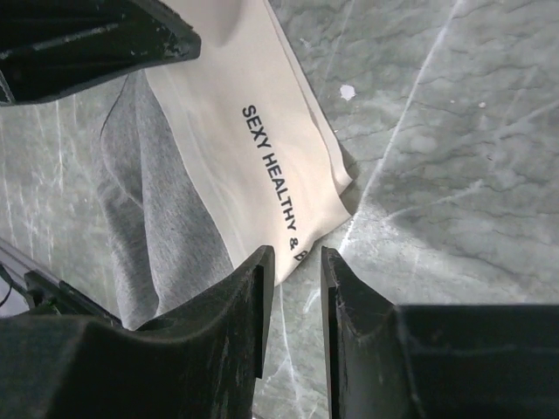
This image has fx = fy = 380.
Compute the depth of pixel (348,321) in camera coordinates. The range from the camera to pixel (348,321) is 2.9 inches.
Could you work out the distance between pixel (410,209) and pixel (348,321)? The estimated distance from pixel (348,321) to pixel (410,209) is 3.7 inches.
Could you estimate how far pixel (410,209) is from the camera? The distance between the lens and pixel (410,209) is 6.1 inches.
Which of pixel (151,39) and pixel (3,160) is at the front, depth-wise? Pixel (151,39) and pixel (3,160) differ in depth, and the closer of them is pixel (151,39).
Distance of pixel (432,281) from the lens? In camera coordinates, pixel (432,281) has a depth of 6.2 inches.
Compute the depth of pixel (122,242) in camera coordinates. The scene depth at pixel (122,242) is 9.5 inches.
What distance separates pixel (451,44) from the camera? The camera is separated from pixel (451,44) by 5.1 inches.
